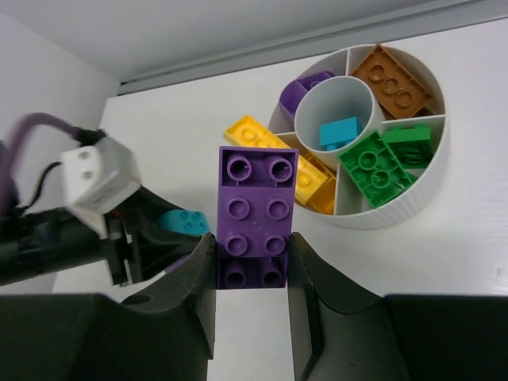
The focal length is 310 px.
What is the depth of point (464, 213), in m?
0.27
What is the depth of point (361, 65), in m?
0.26
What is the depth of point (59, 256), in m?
0.26
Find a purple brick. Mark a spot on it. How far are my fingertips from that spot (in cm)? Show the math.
Where the fingertips would meet: at (250, 239), depth ≈ 14.9 cm
Purple brick: at (294, 93), depth ≈ 28.0 cm
Ahead = object depth - fingertip depth = 28.0 - 14.9 = 13.1 cm
Right of the fingertips ≈ 3.7 cm
Down from the fingertips ≈ -11.0 cm
Distance = sqrt(ahead^2 + right^2 + down^2) = sqrt(13.1^2 + 3.7^2 + (-11.0)^2) = 17.5 cm
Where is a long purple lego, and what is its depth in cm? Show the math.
Position in the image: (256, 176)
Edges: (253, 287), (259, 148)
Apparent size = sqrt((259 - 253)^2 + (287 - 148)^2) = 139 px
Actual size ≈ 6.2 cm
Distance = focal length * actual size / apparent size = 310 * 6.2 / 139 = 13.8 cm
